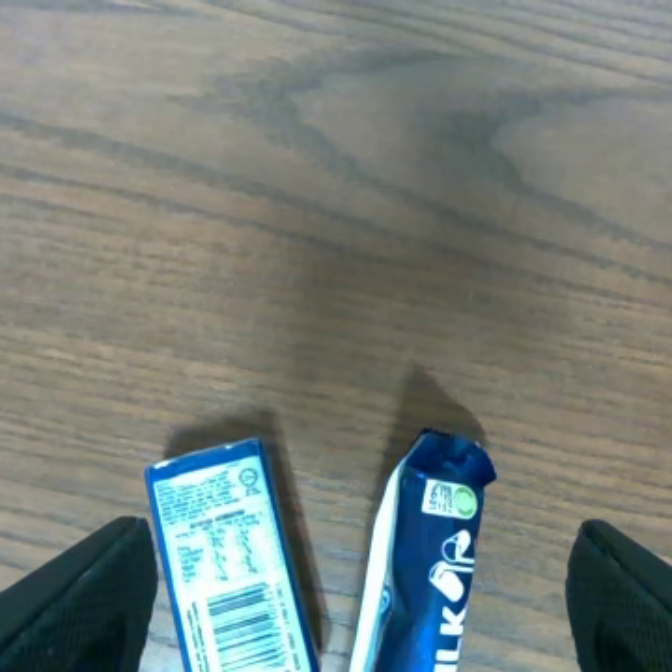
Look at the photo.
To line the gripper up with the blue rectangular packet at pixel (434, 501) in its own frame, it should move 2cm to the right and 6cm down.
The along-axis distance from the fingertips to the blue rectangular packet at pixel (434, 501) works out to 8cm.
